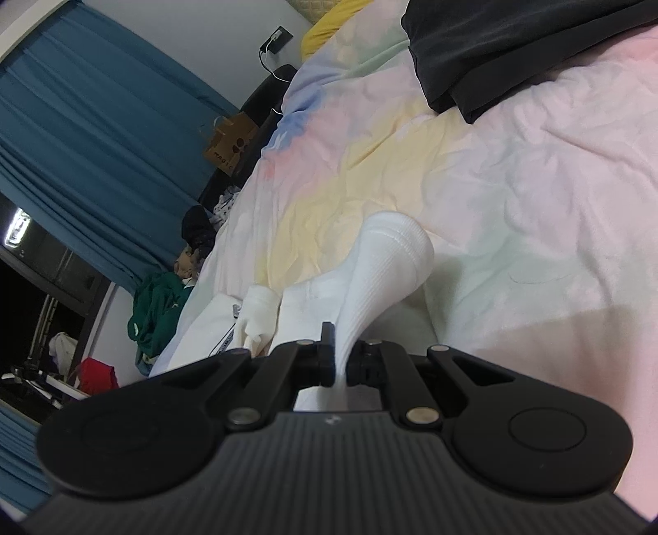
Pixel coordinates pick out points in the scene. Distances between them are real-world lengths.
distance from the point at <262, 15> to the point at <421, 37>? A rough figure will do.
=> 130 centimeters.
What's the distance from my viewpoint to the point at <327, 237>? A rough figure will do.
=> 39 centimeters.
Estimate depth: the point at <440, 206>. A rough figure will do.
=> 28 centimeters.
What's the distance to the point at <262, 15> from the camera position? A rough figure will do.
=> 116 centimeters.
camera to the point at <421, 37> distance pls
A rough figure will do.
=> 36 centimeters.
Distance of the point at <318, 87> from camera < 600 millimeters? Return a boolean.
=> False
